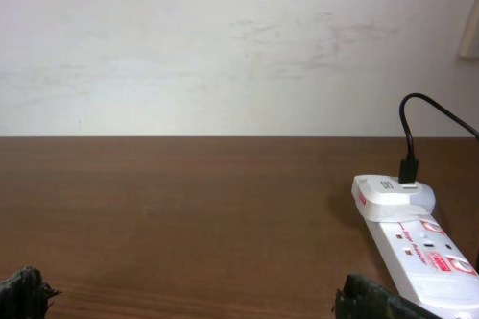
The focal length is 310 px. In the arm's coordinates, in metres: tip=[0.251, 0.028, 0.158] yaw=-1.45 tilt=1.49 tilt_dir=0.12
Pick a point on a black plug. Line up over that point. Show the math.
Black plug: pixel (407, 173)
Going straight down, the gripper lands: below the picture
Gap right in the picture ≈ 0.221 m
Gap up in the picture ≈ 0.225 m
Picture right, in the arm's axes = (cos(yaw), sin(yaw)) = (cos(-1.45), sin(-1.45)) = (0.121, -0.993)
Picture up, in the arm's axes = (-sin(yaw), cos(yaw)) = (0.993, 0.121)
Move = gap right × picture right + gap up × picture up = 0.221 × (0.121, -0.993) + 0.225 × (0.993, 0.121) = (0.250, -0.192) m
Target = tip + move = (0.251, 0.028) + (0.250, -0.192) = (0.501, -0.164) m
Length of the move = √(0.250² + (-0.192)²) = 0.315 m
Lined up before moving (within 0.02 m)? 0.315 ≥ 0.02, so no
